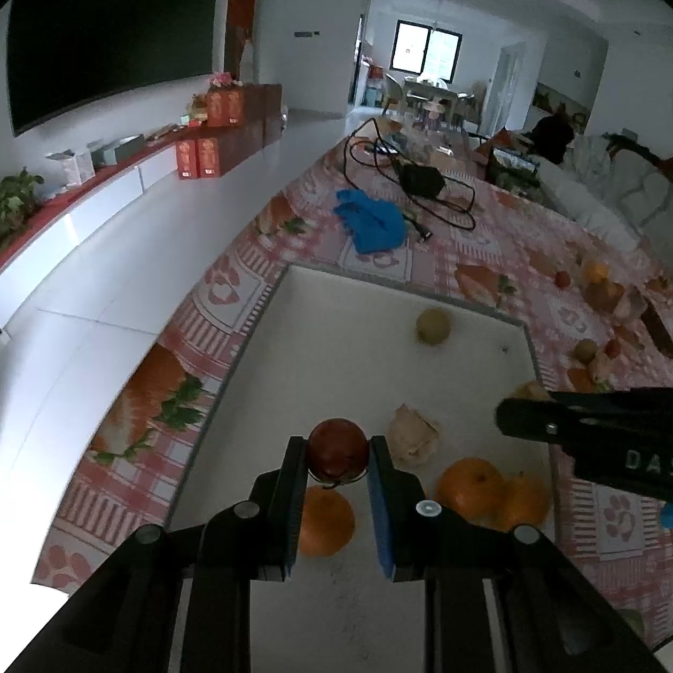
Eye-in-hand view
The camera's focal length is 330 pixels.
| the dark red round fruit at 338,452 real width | 2.1 cm |
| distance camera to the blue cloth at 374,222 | 35.9 cm |
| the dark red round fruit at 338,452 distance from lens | 10.8 cm |
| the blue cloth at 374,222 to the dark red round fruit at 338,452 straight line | 32.2 cm |
